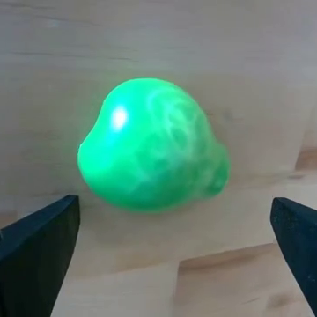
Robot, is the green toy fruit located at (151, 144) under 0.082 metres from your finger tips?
Yes.
